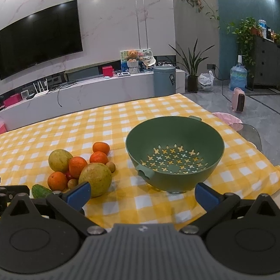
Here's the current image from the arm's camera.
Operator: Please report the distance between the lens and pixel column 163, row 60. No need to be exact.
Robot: 2.0 meters.
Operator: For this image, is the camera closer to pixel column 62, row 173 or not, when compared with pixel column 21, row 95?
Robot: Yes.
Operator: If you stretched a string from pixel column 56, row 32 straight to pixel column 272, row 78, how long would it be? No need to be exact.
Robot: 3.5 meters.
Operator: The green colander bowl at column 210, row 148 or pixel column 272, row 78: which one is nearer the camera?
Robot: The green colander bowl at column 210, row 148.
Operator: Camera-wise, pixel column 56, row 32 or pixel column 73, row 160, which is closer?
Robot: Pixel column 73, row 160.
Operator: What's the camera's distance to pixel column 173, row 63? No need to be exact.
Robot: 2.0 meters.
